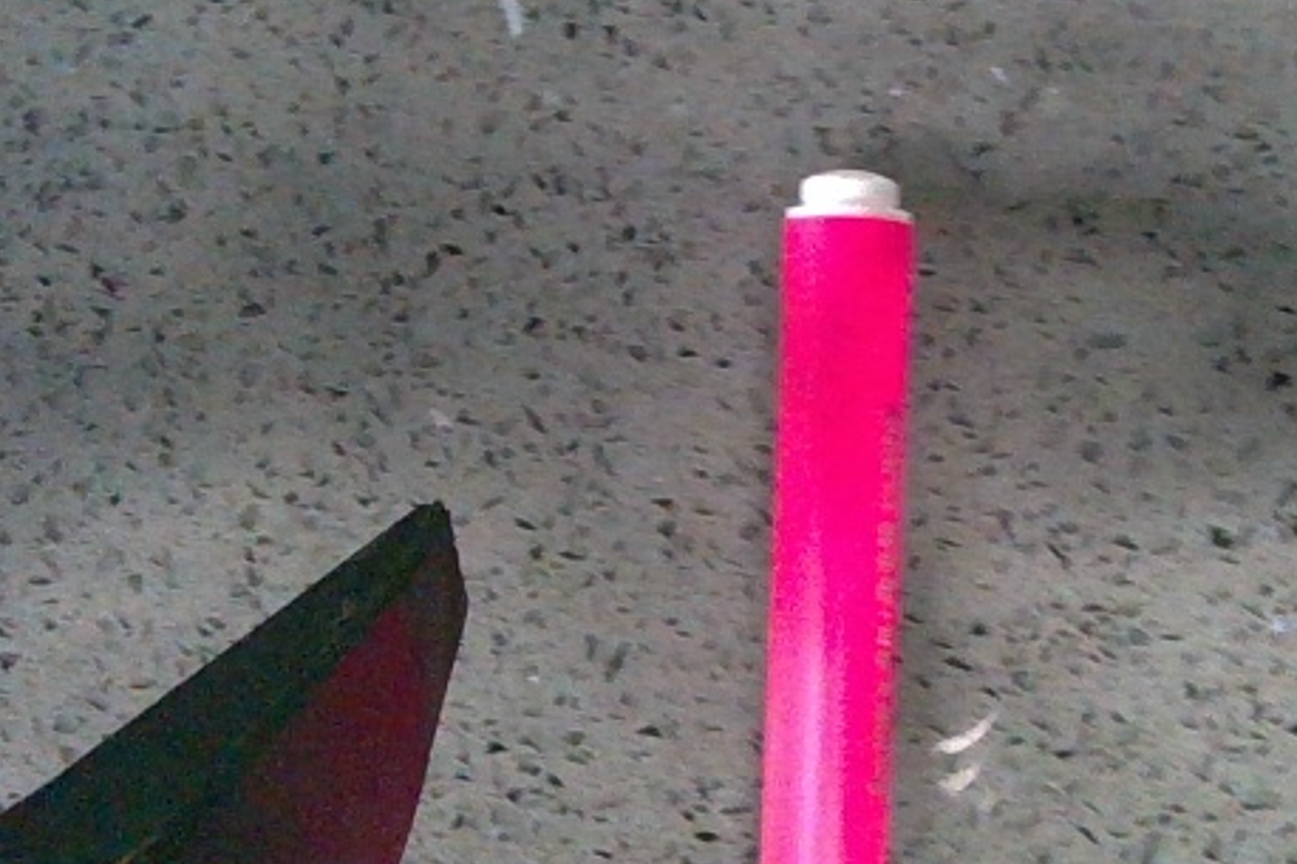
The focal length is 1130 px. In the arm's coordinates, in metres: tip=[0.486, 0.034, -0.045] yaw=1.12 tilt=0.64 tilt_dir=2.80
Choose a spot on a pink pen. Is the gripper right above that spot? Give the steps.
Pink pen: at (850, 242)
Where the gripper would land: (896, 512)
Gap right in the picture ≈ -0.005 m
Gap up in the picture ≈ 0.031 m
Picture right, in the arm's axes = (cos(yaw), sin(yaw)) = (cos(1.12), sin(1.12)) = (0.436, 0.900)
Picture up, in the arm's axes = (-sin(yaw), cos(yaw)) = (-0.900, 0.436)
Move = gap right · picture right + gap up · picture up = -0.005 · (0.436, 0.900) + 0.031 · (-0.900, 0.436) = (-0.030, 0.009) m
New position = tip + move = (0.486, 0.034) + (-0.030, 0.009) = (0.456, 0.043) m
Length of the move = √((-0.030)² + 0.009²) = 0.031 m
Lined up (within 0.02 m)? 0.031 ≥ 0.02, so no
